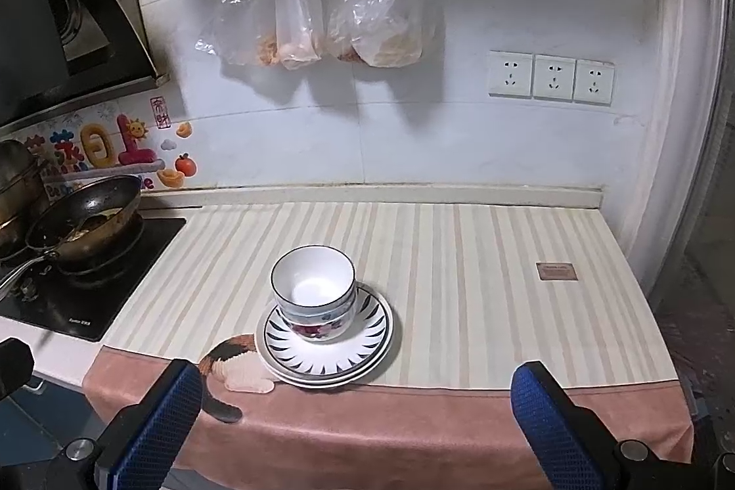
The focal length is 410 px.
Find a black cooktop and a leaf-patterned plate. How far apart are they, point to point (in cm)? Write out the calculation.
Black cooktop: at (82, 304), depth ≈ 72.1 cm
Leaf-patterned plate: at (305, 363), depth ≈ 55.3 cm
Difference in the image plane ≈ 51.8 cm
Depth difference = 72.1 − 55.3 = 16.8 cm
Straight-line distance = √(difference in the image plane² + depth difference²) = √(51.8² + 16.8²) = 54.5 cm
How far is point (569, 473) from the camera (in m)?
0.09
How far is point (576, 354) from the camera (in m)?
0.54
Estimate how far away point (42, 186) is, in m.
0.90
